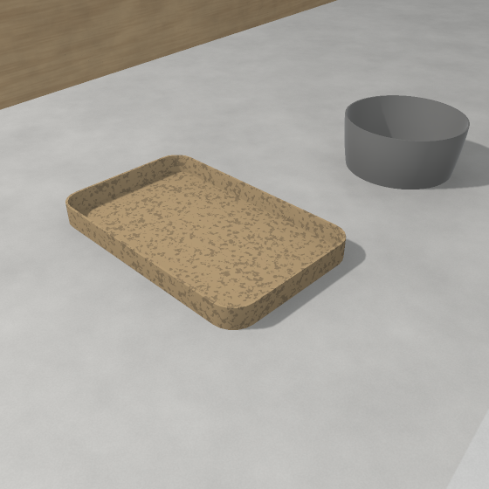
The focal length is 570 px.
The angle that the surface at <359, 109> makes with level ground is 87°.
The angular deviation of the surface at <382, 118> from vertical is 6°.
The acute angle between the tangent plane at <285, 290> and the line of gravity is 0°.
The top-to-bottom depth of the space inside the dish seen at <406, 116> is 40mm.
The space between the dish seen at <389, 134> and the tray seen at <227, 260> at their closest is 89mm.
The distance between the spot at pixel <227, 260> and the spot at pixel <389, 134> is 235mm.
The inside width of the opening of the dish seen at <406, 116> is 95mm.
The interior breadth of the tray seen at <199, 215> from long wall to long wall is 108mm.
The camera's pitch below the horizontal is 34°.
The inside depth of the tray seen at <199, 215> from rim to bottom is 14mm.
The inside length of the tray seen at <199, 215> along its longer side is 174mm.
